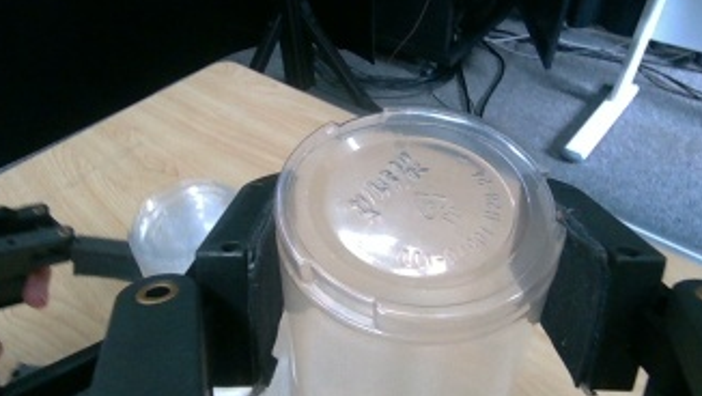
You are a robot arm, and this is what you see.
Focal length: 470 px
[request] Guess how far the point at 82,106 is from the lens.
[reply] 137.7 cm
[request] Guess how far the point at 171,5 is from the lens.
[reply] 142.3 cm
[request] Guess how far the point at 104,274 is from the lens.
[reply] 26.4 cm
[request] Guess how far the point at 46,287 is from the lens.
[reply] 26.1 cm
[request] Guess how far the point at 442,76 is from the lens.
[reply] 175.3 cm
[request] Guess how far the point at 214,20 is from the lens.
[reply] 155.7 cm
